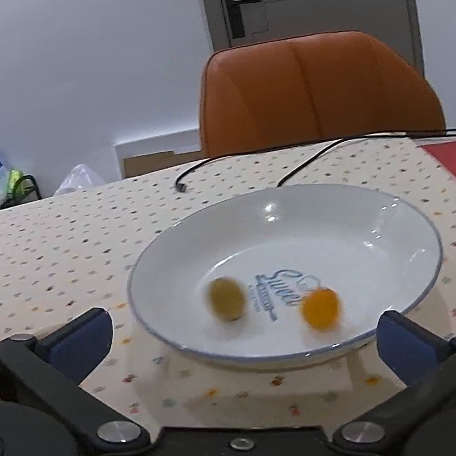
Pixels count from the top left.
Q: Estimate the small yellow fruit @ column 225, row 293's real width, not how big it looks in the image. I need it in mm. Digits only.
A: 24
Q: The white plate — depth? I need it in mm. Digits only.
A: 305
